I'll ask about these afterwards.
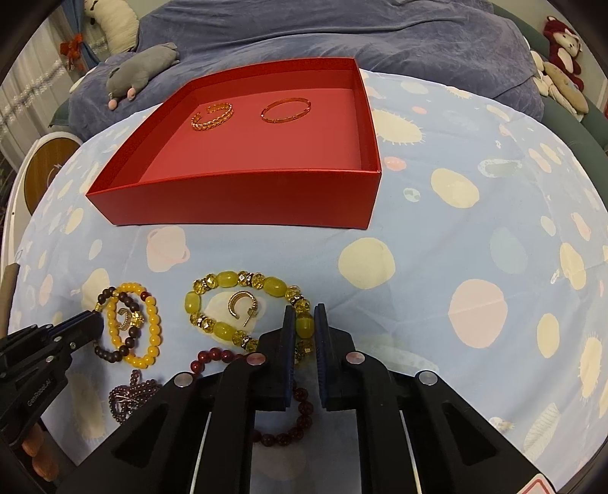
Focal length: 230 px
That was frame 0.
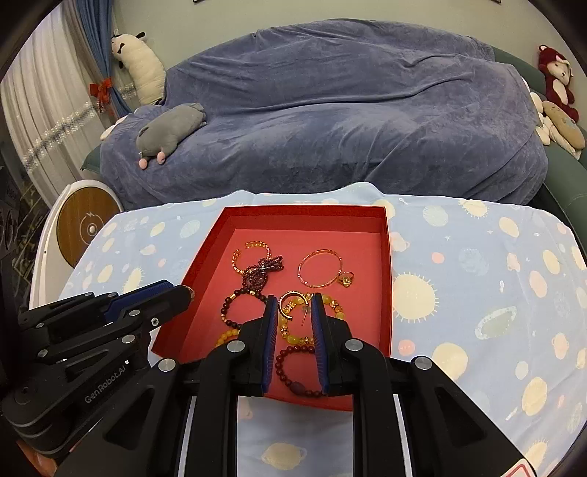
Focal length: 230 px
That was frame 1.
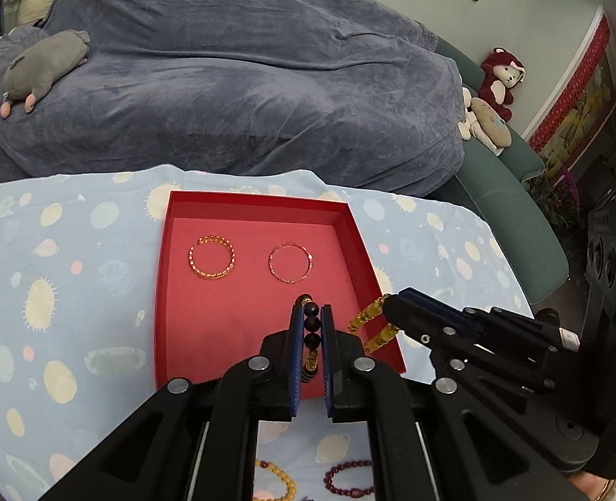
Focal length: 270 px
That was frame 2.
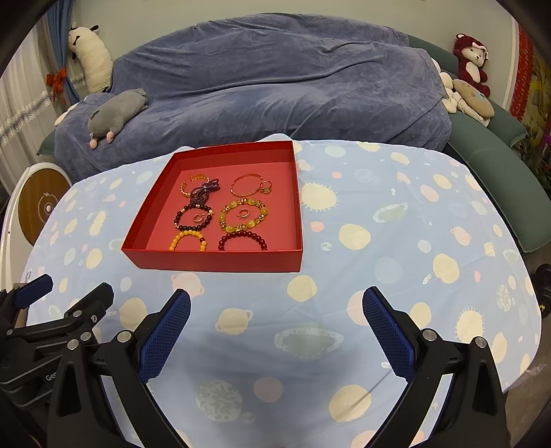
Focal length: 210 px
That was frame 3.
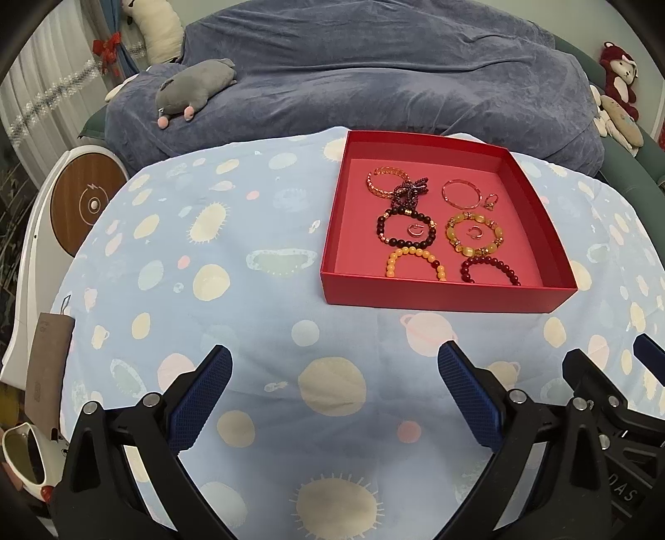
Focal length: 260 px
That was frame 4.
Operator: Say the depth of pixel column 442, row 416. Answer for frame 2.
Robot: The distance between the lens and pixel column 442, row 416 is 2.1 inches.
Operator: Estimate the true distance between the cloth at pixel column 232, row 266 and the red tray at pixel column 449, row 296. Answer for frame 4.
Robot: The cloth at pixel column 232, row 266 and the red tray at pixel column 449, row 296 sit about 8.5 inches from each other.
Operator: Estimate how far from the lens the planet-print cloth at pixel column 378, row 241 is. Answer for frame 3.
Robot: The planet-print cloth at pixel column 378, row 241 is at a depth of 11.0 inches.
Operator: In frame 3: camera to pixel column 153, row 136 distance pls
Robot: The image puts pixel column 153, row 136 at a depth of 30.8 inches.
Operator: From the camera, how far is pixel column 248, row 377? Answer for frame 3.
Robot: Seen from the camera, pixel column 248, row 377 lies at a depth of 7.3 inches.
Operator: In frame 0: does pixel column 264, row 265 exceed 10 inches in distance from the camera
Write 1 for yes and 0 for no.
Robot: 0
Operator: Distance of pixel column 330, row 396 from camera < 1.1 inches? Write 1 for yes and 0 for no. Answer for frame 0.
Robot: 0
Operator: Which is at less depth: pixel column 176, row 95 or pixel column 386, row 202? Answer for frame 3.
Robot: When pixel column 176, row 95 and pixel column 386, row 202 are compared by distance to the camera, the closer is pixel column 386, row 202.
